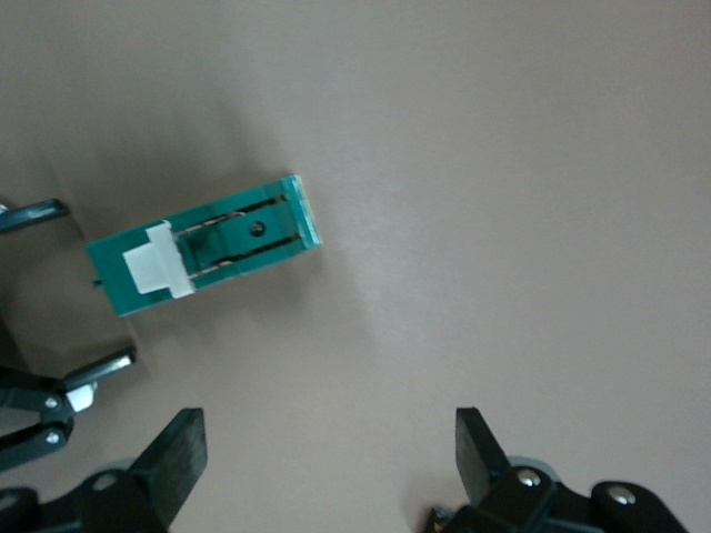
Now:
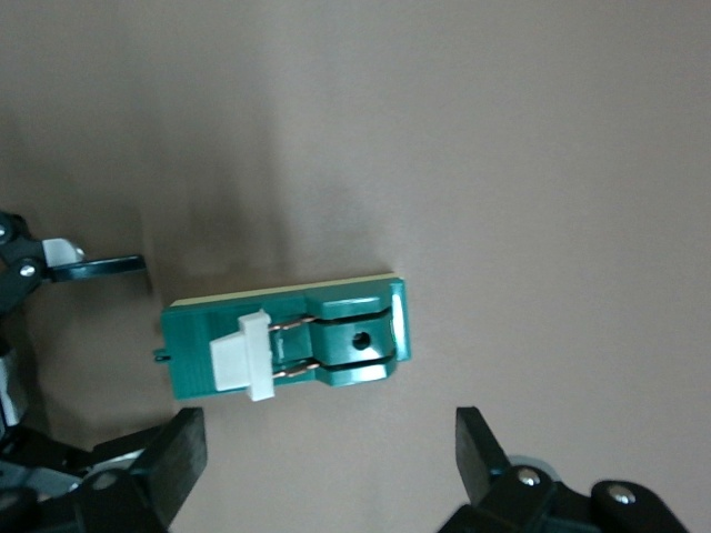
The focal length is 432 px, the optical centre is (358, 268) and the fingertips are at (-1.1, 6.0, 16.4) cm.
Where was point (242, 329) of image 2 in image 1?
[149, 238]
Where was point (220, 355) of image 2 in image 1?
[134, 263]
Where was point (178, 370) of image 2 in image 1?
[112, 290]
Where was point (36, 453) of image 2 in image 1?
[11, 379]
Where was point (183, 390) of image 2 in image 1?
[122, 306]
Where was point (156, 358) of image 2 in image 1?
[93, 285]
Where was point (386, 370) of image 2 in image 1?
[289, 250]
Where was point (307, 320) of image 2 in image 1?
[208, 222]
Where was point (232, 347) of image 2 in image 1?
[143, 253]
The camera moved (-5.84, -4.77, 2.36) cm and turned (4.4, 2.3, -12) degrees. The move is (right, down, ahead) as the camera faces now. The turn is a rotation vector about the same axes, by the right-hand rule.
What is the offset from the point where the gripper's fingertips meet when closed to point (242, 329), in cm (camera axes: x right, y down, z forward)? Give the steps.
In image 1: (149, 238)
Lens distortion: small
With the camera's turn undone = (149, 238) rotated by (-4.4, -2.3, 12) degrees = (136, 226)
Parallax in x = 136 − 242 = -106 px
Pixels from centre = 136 − 358 = -222 px
Depth = (focal length × move right − pixels from centre × move ahead) / parallax = (432 × (-5.84) − (-222) × 2.36) / (-106) = (-2522.88 − (-523.92)) / (-106) = -1998.96 / (-106) = 18.9 cm
Right of the camera = (x − centre x) × depth / focal length = (242 − 358) × 18.9 / 432 = -5.1 cm
Down from the camera = (y − centre y) × depth / focal length = (329 − 268) × 18.9 / 432 = 2.7 cm
Offset = (right, down, depth) − fingertips = (-5.1, 2.7, 18.9) − (-1.1, 6.0, 16.4) = (-4.0, -3.3, 2.5) cm
If I closed now, would that point be between the fingertips? no
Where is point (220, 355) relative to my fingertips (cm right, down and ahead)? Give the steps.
In image 1: (134, 263)
Lens distortion: small
With the camera's turn undone = (134, 263) rotated by (-4.4, -2.3, 12) degrees = (115, 247)
Parallax in y = 247 − 355 = -108 px
Pixels from centre = 247 − 268 = -21 px
Depth = (focal length × move down − pixels from centre × move ahead) / parallax = (432 × (-4.77) − (-21) × 2.36) / (-108) = (-2060.64 − (-49.56)) / (-108) = -2011.08 / (-108) = 18.6 cm
Right of the camera = (x − centre x) × depth / focal length = (220 − 358) × 18.6 / 432 = -5.9 cm
Down from the camera = (y − centre y) × depth / focal length = (355 − 268) × 18.6 / 432 = 3.7 cm
Offset = (right, down, depth) − fingertips = (-5.9, 3.7, 18.6) − (-1.1, 6.0, 16.4) = (-4.8, -2.3, 2.2) cm
If I closed now, would that point be between the fingertips? no
